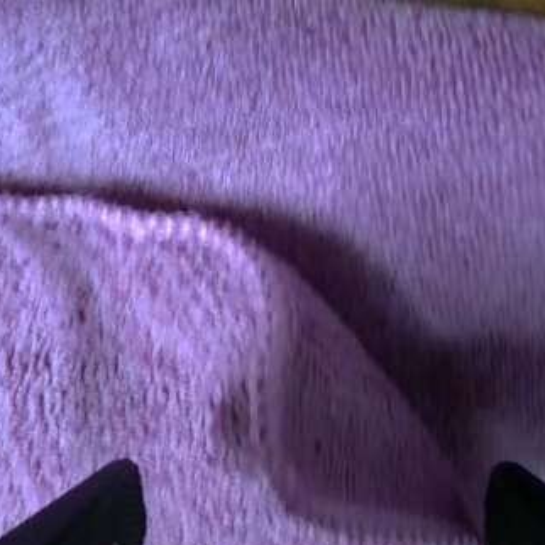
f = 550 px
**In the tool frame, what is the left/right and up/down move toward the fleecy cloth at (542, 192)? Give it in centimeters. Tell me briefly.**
Move 3.7 cm right and 5.1 cm up.

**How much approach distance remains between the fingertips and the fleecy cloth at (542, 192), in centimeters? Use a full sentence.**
The remaining forward travel before the fingers are even with the fleecy cloth at (542, 192) is 1.5 cm.

